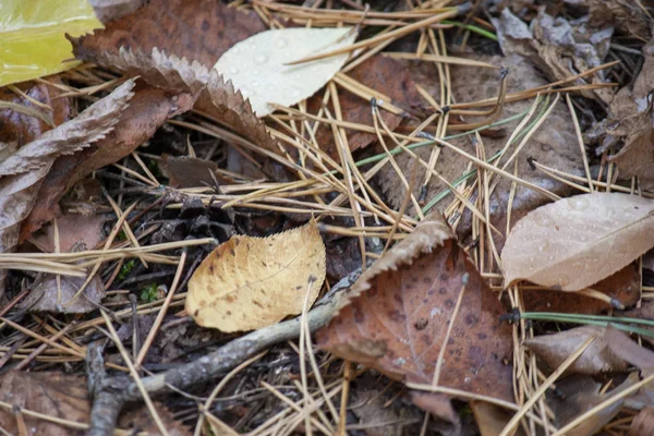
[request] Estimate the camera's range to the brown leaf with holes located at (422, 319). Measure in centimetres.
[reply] Approx. 26 cm
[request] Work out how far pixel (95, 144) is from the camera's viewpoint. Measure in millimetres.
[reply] Approx. 291 mm
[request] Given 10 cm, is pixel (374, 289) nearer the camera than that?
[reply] No
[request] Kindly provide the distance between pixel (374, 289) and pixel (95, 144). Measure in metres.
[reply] Approx. 0.11 m
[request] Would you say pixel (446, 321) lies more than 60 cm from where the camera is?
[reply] No
